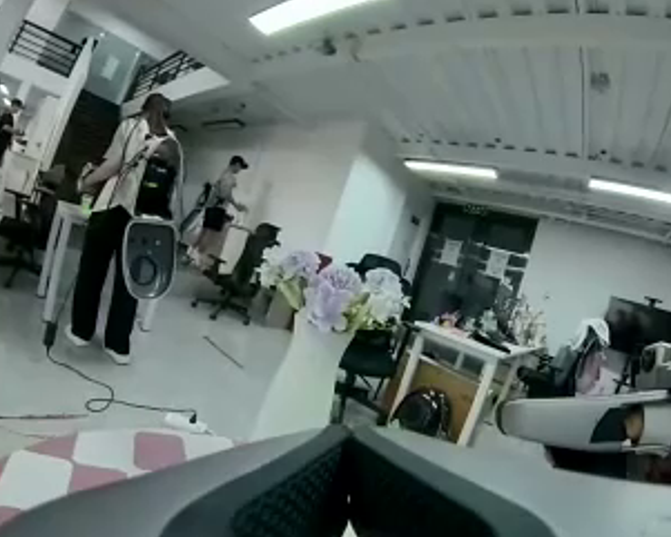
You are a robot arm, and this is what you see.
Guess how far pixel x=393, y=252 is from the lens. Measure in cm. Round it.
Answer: 488 centimeters
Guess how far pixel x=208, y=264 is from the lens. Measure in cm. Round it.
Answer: 378 centimeters
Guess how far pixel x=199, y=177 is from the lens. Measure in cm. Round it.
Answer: 563 centimeters
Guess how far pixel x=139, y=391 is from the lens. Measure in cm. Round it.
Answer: 157 centimeters
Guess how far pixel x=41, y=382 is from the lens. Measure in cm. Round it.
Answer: 125 centimeters
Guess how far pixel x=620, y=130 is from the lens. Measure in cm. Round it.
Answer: 235 centimeters
